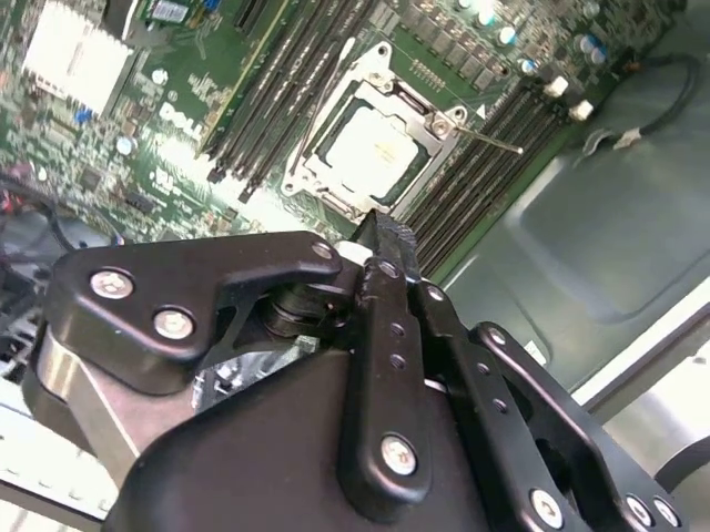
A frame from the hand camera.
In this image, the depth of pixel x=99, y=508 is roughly 27.3 cm.
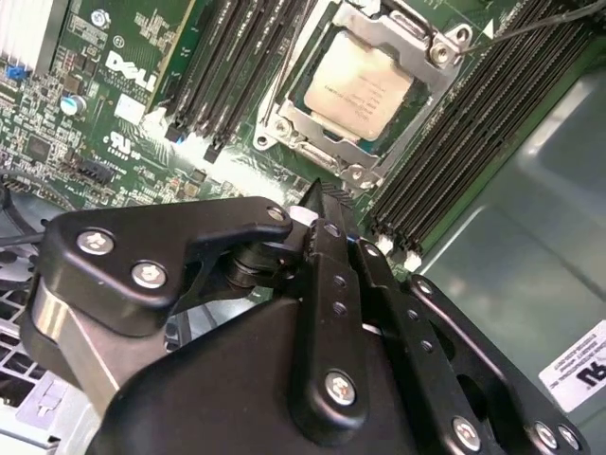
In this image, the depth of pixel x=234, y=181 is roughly 21.0 cm.
